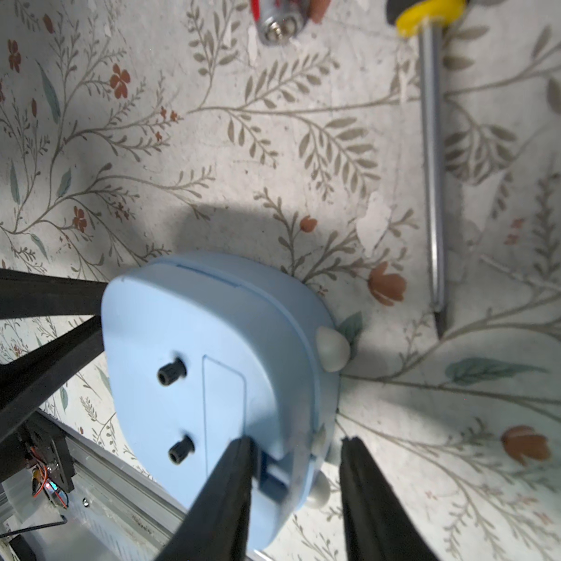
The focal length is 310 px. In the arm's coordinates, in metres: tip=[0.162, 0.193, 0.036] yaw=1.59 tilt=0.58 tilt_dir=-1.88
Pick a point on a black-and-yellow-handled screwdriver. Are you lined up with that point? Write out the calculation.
Black-and-yellow-handled screwdriver: at (423, 18)
Spot straight below the gripper: (301, 454)
Error right in the picture ≈ 0.020 m
Error up in the picture ≈ 0.106 m
Picture right, in the arm's axes = (cos(yaw), sin(yaw)) = (cos(1.59), sin(1.59)) = (-0.019, 1.000)
Picture up, in the arm's axes = (-sin(yaw), cos(yaw)) = (-1.000, -0.019)
Move = error right × picture right + error up × picture up = 0.020 × (-0.019, 1.000) + 0.106 × (-1.000, -0.019) = (-0.106, 0.018) m
New position = tip + move = (0.162, 0.193) + (-0.106, 0.018) = (0.056, 0.211) m
Length of the move = √((-0.106)² + 0.018²) = 0.108 m
Lined up (within 0.02 m)? 0.108 ≥ 0.02, so no
